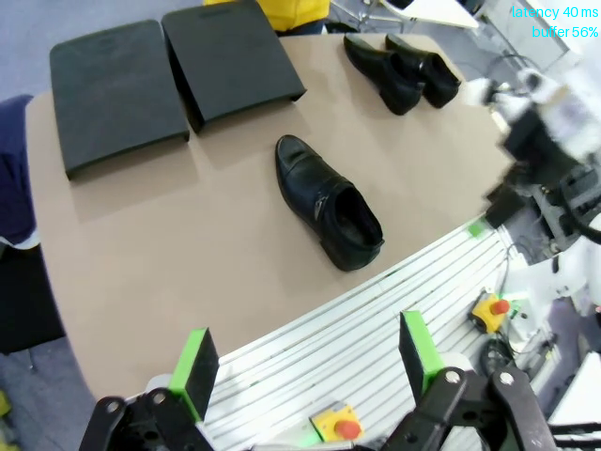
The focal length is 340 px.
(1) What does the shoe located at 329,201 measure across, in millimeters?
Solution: 102
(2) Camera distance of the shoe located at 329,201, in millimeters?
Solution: 524
